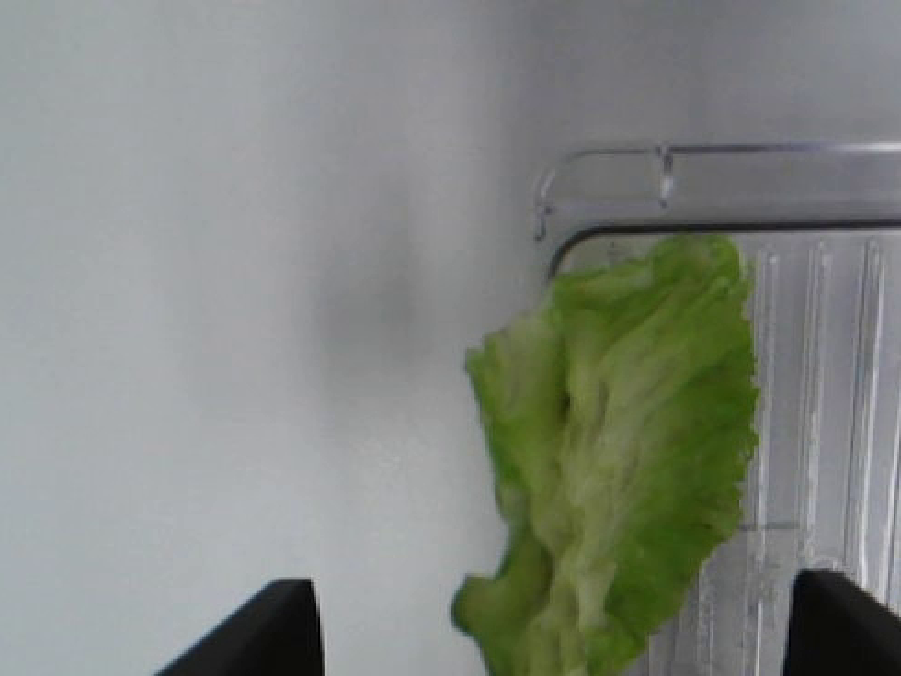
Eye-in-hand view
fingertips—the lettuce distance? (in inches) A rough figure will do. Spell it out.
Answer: two inches
